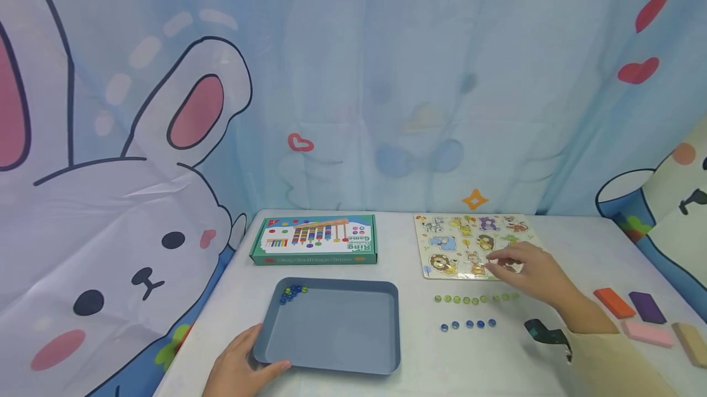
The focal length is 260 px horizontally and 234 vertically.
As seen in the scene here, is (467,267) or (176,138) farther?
(467,267)

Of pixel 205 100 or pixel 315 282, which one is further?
pixel 315 282

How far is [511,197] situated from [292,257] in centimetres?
59.8

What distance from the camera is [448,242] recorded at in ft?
2.227

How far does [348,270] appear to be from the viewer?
2.158 feet

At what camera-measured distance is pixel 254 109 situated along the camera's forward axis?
608mm

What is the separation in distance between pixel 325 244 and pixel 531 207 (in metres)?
0.568

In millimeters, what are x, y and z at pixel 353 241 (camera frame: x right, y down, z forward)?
(24, 120, 658)

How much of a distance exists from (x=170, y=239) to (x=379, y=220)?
52.0 cm

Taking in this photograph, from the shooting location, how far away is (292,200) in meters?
0.831

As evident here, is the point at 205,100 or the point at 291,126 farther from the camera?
the point at 291,126

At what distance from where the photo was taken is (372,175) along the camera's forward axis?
71.2 centimetres

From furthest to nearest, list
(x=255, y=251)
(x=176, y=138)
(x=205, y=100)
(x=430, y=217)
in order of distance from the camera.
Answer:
(x=430, y=217) > (x=255, y=251) > (x=205, y=100) > (x=176, y=138)

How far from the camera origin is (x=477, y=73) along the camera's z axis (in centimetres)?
49.9

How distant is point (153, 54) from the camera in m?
0.409

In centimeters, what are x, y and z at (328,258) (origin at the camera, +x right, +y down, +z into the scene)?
(-4.0, 16.8, 65.5)

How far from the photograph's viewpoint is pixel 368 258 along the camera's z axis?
647mm

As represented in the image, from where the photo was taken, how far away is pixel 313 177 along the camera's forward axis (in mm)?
751

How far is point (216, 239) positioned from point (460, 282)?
0.571 metres

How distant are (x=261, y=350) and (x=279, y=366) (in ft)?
0.236

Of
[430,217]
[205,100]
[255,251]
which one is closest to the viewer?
[205,100]

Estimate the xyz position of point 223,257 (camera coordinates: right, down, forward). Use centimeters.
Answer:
(-30.8, 17.0, 67.7)

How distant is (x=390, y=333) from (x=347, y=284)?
13.9cm
